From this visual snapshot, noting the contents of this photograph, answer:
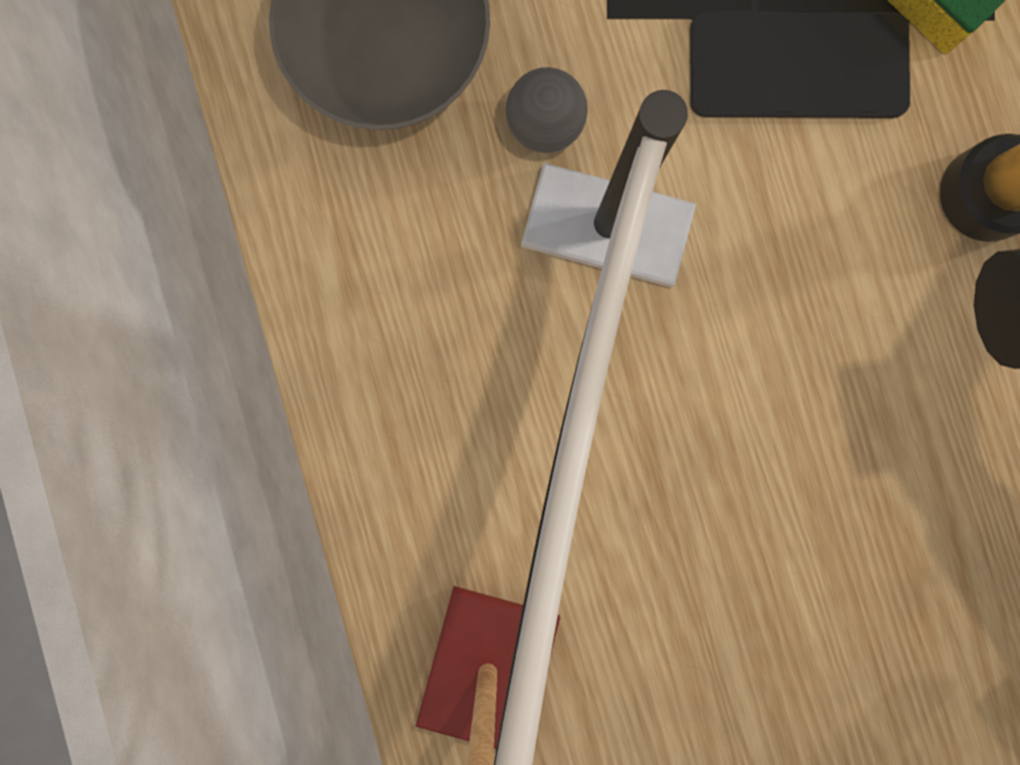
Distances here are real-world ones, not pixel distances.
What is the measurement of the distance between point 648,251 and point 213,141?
0.323m

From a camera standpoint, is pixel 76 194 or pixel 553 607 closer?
pixel 553 607

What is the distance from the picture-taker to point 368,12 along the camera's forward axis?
626mm

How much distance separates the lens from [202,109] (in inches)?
24.70

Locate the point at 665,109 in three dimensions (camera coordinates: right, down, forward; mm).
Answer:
(71, -124, 393)

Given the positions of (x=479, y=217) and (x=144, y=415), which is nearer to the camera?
(x=144, y=415)

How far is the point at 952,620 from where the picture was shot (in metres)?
0.610

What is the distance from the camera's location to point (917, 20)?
62.0 centimetres

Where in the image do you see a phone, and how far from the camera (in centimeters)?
(800, 65), 61.9 centimeters

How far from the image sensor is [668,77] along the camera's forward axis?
62.8 cm

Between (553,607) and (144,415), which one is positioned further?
(144,415)

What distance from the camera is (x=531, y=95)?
22.51 inches

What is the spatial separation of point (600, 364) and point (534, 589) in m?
0.108

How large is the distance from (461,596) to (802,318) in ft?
1.021

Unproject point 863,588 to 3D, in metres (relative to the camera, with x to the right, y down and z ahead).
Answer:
(0.249, 0.145, 0.611)

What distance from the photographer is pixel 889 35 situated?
620 millimetres

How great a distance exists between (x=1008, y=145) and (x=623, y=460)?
0.340 metres

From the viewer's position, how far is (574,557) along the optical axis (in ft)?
2.006
